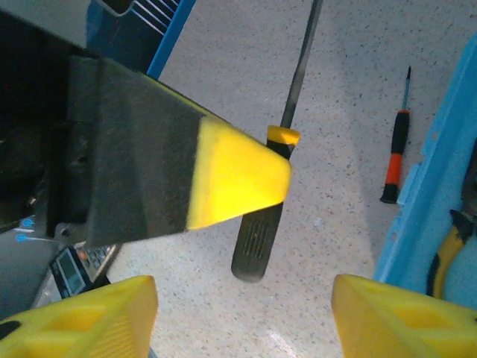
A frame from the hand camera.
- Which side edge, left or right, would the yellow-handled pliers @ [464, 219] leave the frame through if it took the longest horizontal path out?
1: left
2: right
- 1
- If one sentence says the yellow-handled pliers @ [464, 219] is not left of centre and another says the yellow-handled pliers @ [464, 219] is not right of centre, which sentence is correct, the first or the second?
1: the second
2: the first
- 2
